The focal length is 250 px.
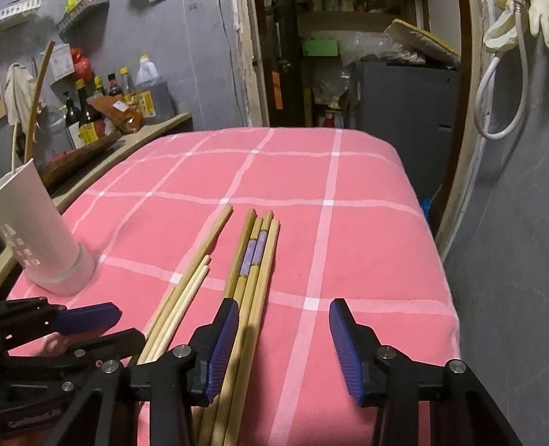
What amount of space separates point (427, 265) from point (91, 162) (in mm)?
714

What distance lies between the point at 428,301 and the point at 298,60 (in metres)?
1.55

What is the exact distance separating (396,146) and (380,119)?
14.9cm

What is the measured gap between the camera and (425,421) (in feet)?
0.26

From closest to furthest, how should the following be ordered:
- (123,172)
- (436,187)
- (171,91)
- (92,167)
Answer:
(123,172) → (92,167) → (171,91) → (436,187)

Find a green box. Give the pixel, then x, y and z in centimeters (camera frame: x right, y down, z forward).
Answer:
(320, 47), at (31.8, -126.3, 143.2)

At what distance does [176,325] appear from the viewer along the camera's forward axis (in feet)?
0.48

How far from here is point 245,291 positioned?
0.16m

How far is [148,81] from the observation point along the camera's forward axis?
0.64m

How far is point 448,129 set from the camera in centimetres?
87.6

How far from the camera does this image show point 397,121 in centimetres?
92.9

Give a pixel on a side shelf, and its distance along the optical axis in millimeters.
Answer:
[154,129], 651 millimeters

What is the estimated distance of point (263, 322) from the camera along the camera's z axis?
14.8 centimetres

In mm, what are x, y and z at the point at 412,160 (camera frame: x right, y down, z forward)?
(646, -305, 1014)

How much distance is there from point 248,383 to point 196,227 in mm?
155

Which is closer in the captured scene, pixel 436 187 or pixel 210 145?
pixel 210 145

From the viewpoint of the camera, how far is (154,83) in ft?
2.10

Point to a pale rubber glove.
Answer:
(546, 15)

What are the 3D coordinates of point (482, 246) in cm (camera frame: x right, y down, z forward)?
(74.6, 6.7, 65.8)

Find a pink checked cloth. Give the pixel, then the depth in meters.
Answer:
(364, 172), 0.264 meters

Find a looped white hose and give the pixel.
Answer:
(497,104)

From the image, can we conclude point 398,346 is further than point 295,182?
No
